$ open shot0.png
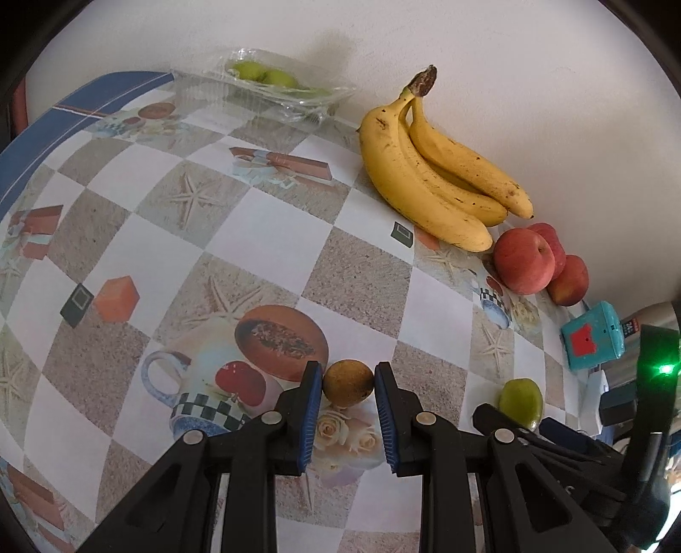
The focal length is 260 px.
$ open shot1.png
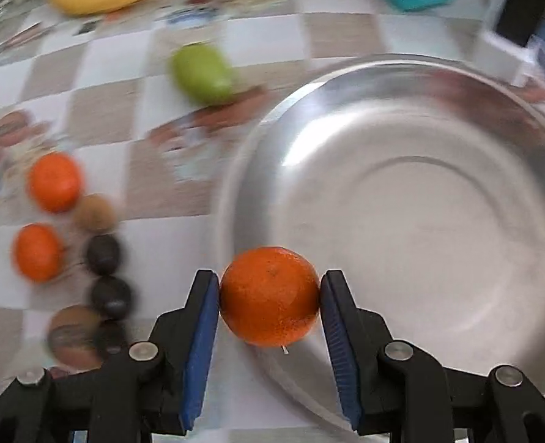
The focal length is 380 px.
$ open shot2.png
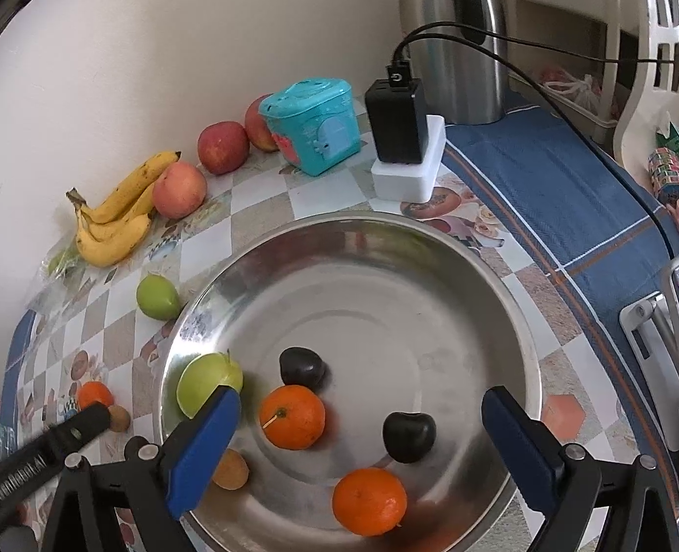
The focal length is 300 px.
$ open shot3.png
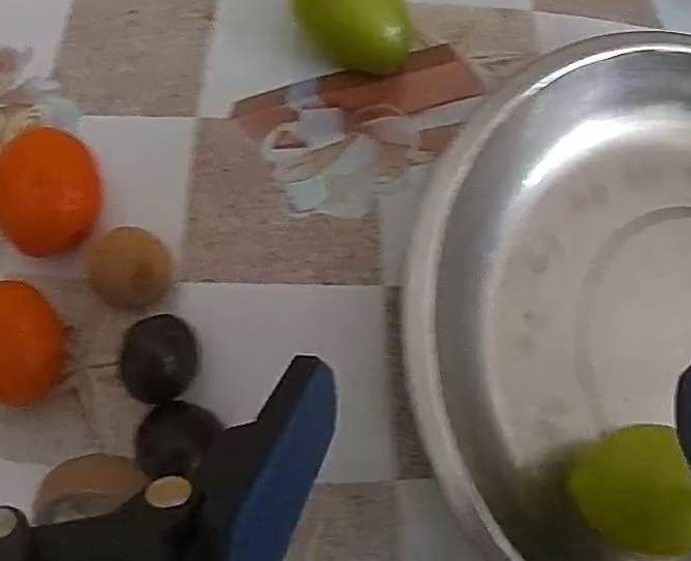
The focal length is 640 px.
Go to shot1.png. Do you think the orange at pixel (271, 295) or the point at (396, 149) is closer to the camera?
The orange at pixel (271, 295), it seems.
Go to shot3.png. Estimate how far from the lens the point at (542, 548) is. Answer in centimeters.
That's 16.8 cm.
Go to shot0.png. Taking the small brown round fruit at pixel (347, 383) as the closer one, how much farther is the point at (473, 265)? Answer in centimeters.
Depth difference is 12.5 cm.
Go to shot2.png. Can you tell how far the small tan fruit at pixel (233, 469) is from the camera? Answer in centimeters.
The depth is 14.1 cm.
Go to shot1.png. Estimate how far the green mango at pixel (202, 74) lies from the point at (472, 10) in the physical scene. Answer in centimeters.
approx 28.3 cm
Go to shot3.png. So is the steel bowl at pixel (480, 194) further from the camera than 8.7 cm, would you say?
Yes.
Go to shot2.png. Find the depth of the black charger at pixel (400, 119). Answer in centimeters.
19.9 cm, roughly.
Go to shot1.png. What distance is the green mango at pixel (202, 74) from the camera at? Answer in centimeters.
23.4 cm from the camera.
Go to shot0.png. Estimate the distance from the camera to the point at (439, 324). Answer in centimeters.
Maybe 18.6 cm.
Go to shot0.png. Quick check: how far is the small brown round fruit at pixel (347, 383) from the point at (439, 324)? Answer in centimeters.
It comes to 10.1 cm.
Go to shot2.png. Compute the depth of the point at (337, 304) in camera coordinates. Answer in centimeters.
The point at (337, 304) sits about 21.1 cm away.
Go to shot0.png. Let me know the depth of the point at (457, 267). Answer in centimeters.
22.5 cm, roughly.
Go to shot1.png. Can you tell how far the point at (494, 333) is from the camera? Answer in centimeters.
Estimated at 18.3 cm.
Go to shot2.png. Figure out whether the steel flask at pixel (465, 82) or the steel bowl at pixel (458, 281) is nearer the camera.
Going with the steel bowl.
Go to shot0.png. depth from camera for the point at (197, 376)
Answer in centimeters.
The camera is 11.4 cm from the point at (197, 376).
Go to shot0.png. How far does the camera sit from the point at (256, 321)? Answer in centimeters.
Looks like 13.9 cm.
